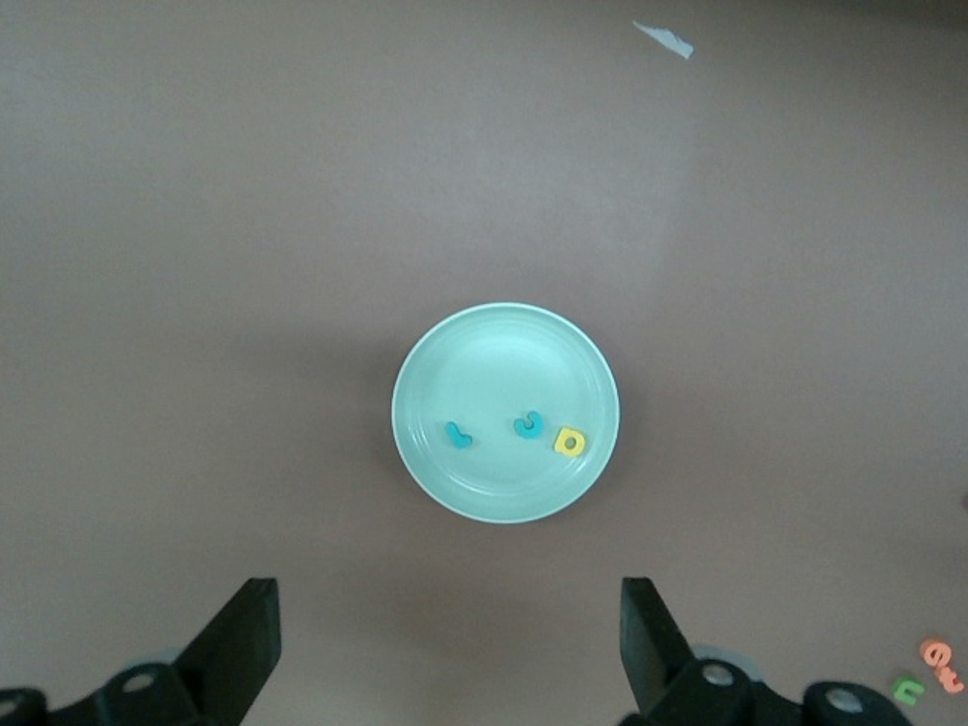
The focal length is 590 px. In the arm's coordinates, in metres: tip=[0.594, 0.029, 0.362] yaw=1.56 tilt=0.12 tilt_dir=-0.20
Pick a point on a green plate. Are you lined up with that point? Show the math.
Green plate: at (502, 362)
Spot straight below the gripper: (486, 355)
Offset right in the image ≈ 0.015 m
Offset up in the image ≈ -0.006 m
Image right, in the arm's axes = (cos(yaw), sin(yaw)) = (cos(1.56), sin(1.56)) = (0.011, 1.000)
Image up, in the arm's axes = (-sin(yaw), cos(yaw)) = (-1.000, 0.011)
Move = offset right × image right + offset up × image up = 0.015 × (0.011, 1.000) + (-0.006) × (-1.000, 0.011) = (0.006, 0.015) m
New position = tip + move = (0.594, 0.029) + (0.006, 0.015) = (0.600, 0.044) m
Distance to move = √(0.006² + 0.015²) = 0.016 m
Lined up (within 0.02 m)? 0.016 < 0.02, so yes
